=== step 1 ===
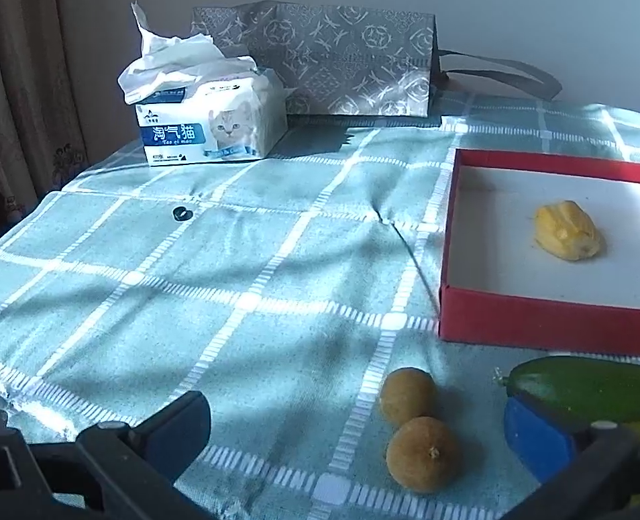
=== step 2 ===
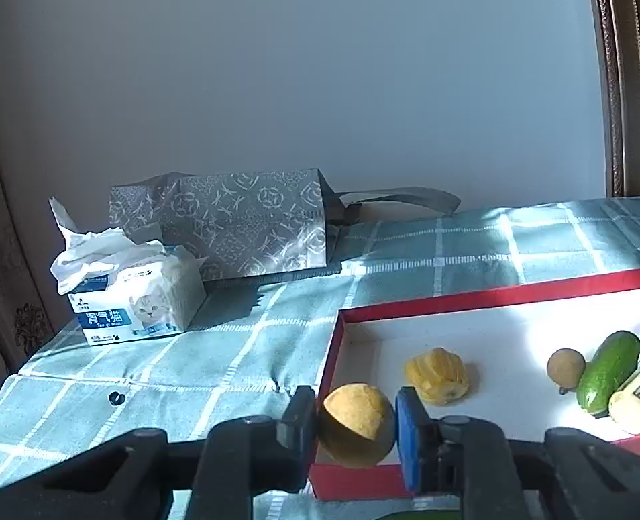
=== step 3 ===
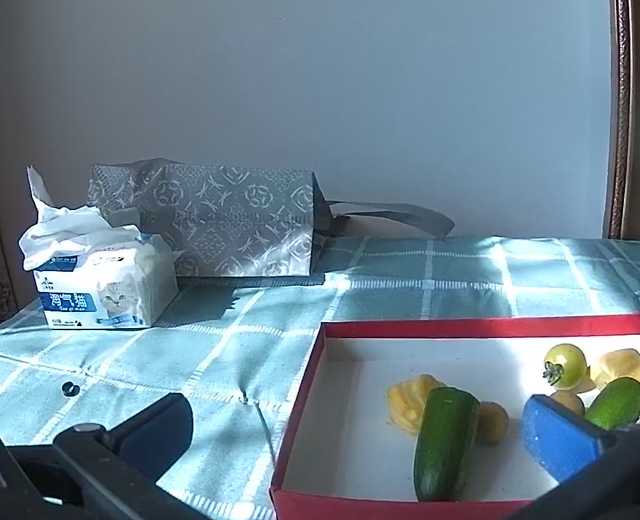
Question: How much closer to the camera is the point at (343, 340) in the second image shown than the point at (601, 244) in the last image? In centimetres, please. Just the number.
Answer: 19.6

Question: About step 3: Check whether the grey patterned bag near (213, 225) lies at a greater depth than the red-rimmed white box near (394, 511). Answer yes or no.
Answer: Yes

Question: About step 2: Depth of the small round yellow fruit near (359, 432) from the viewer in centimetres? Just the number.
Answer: 12.3

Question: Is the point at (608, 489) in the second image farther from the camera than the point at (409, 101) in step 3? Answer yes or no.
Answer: No

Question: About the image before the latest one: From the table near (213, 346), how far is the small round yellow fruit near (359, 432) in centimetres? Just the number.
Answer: 38.0

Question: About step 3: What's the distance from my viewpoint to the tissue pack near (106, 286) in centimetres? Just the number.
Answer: 45.3

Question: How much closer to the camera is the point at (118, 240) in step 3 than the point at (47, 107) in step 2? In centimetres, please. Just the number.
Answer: 44.9

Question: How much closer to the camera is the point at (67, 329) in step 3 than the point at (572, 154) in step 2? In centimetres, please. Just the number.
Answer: 27.1

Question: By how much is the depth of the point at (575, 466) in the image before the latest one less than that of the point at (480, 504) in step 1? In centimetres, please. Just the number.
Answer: 9.1

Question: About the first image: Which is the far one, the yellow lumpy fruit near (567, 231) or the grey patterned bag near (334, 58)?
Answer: grey patterned bag

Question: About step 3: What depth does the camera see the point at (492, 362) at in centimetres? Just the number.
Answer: 36.3

